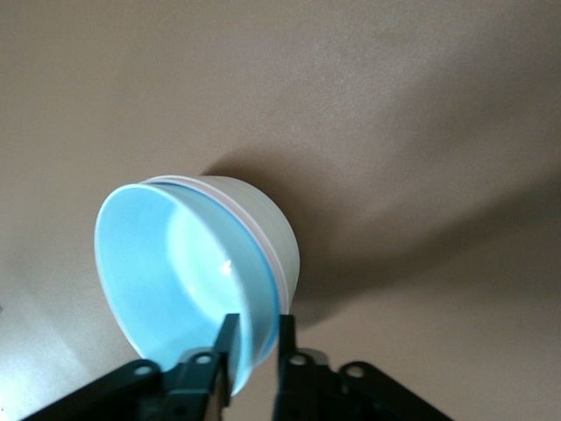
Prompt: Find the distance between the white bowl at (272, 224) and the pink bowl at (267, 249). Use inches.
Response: 0.8 in

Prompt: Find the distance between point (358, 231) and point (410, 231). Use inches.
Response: 1.1 in

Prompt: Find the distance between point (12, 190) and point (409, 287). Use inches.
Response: 14.5 in

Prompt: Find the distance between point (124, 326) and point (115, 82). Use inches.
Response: 6.4 in

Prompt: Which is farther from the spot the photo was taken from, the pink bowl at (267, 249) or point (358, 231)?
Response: point (358, 231)

